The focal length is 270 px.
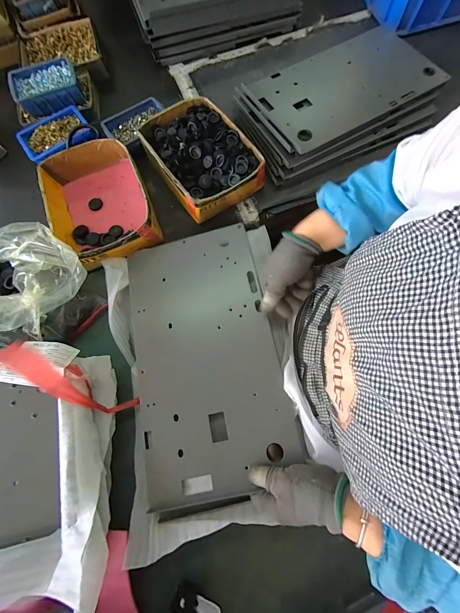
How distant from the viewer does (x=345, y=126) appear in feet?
1.73

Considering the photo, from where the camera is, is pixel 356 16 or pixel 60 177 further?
pixel 356 16

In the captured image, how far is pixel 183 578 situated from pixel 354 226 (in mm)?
563

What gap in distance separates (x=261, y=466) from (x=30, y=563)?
0.33 meters

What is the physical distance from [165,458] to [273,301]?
0.29 m

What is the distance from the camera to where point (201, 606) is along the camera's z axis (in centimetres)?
40.8

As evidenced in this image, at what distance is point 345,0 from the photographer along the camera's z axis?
735 mm

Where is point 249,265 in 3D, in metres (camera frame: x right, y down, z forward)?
(0.037, -0.078, 0.475)

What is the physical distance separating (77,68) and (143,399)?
0.85 metres

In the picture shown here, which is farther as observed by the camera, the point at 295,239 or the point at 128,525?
the point at 128,525

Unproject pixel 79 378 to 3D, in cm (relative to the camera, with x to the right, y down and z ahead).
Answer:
(-23.2, 10.7, 44.3)

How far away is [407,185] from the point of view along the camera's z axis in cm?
31.1

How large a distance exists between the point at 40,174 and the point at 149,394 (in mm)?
505

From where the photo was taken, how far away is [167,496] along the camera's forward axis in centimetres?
42.6

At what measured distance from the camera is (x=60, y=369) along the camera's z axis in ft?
1.44

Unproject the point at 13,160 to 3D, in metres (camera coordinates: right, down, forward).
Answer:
(-0.557, -0.384, 0.689)

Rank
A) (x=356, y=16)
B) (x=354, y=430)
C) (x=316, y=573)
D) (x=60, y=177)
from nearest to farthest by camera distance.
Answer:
(x=354, y=430) < (x=316, y=573) < (x=60, y=177) < (x=356, y=16)

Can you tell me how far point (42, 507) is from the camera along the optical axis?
422 mm

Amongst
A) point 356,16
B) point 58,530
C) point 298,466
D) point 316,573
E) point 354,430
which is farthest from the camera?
point 356,16

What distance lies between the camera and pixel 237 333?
454 millimetres

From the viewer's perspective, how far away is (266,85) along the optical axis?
22.70 inches

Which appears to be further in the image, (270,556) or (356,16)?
(356,16)

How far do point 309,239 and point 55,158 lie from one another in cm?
56.7
